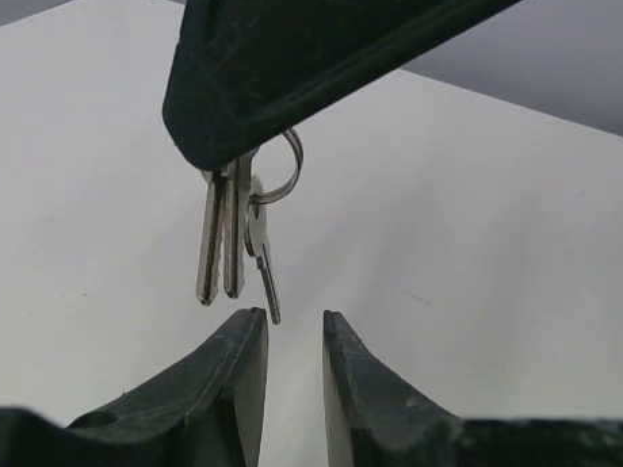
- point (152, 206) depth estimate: 356 mm
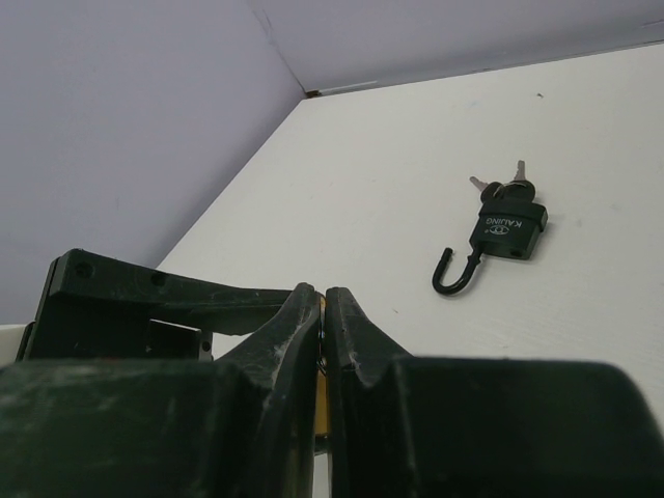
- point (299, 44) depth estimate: 822 mm
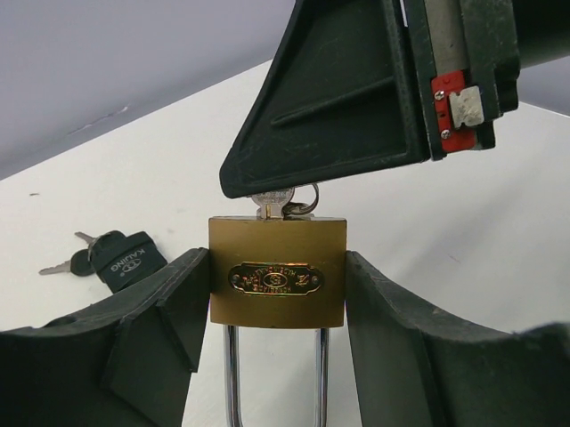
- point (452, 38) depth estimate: 84 mm
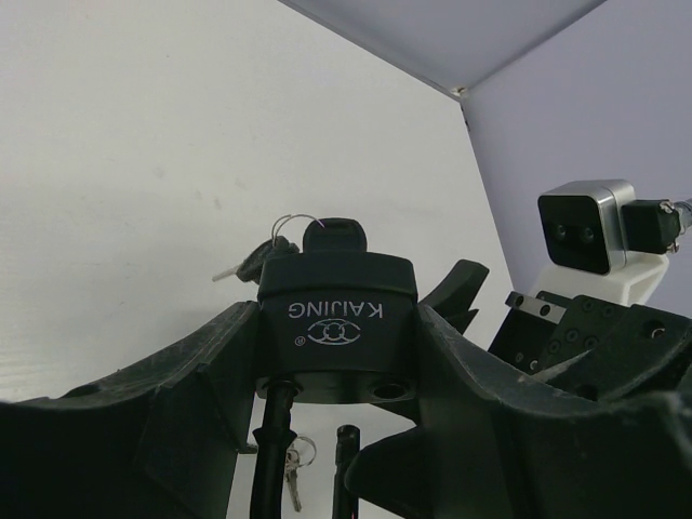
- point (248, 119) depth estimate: 378 mm
